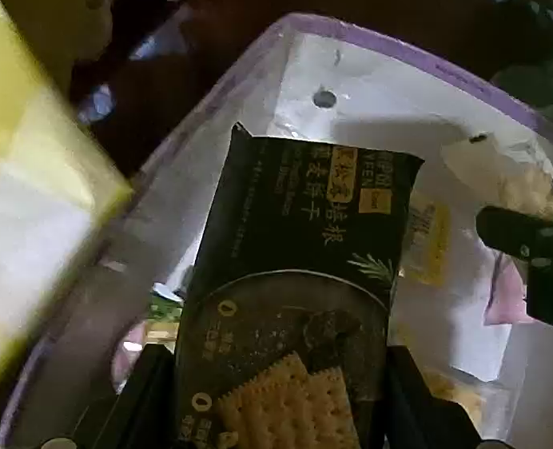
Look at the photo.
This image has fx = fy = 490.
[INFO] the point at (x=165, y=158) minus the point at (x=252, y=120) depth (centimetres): -9.3
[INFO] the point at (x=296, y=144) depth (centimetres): 14.1
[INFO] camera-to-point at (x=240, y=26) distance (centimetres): 119.0
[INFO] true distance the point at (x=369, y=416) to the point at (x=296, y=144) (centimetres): 7.8
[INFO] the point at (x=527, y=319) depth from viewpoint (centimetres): 31.7
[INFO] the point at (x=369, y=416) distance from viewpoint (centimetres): 9.8
